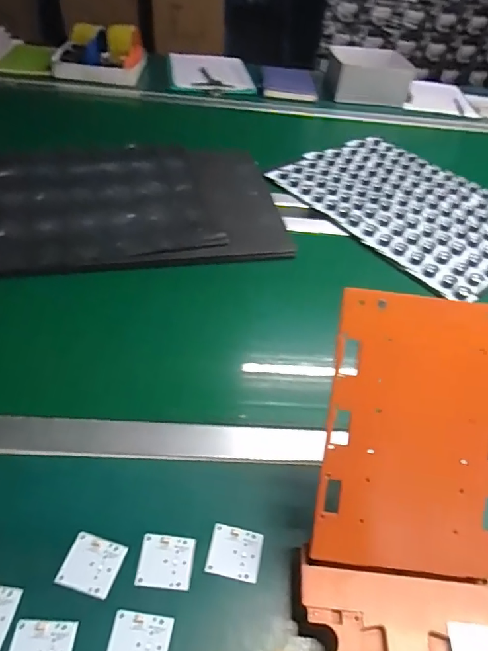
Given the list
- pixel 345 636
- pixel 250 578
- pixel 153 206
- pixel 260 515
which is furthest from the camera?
pixel 153 206

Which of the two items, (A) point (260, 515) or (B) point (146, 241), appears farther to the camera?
(B) point (146, 241)

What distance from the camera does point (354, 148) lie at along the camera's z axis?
103.0cm

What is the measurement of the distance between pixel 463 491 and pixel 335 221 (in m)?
0.542

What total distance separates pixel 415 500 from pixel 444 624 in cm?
9.9

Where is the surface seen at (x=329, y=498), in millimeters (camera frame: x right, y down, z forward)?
(73, 147, 393)

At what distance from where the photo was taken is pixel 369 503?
0.394 metres

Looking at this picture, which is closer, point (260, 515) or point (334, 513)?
point (334, 513)

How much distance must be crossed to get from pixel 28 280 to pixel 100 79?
2.442ft

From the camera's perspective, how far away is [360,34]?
7.250ft

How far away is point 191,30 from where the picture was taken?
2.300 meters

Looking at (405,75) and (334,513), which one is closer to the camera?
(334,513)

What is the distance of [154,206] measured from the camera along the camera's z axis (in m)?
0.790

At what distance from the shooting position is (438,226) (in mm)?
828

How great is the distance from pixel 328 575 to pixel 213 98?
3.819 ft

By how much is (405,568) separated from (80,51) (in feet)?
4.307

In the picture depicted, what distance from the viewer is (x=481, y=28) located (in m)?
2.179

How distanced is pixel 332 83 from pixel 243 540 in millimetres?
1154

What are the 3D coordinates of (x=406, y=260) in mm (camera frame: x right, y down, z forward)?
(269, -108, 765)

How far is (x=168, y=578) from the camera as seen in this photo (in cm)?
41.4

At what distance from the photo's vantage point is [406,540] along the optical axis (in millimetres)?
394

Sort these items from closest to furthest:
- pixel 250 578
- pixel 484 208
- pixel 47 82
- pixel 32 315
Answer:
pixel 250 578
pixel 32 315
pixel 484 208
pixel 47 82

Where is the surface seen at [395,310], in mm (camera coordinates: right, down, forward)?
(125, -12, 380)
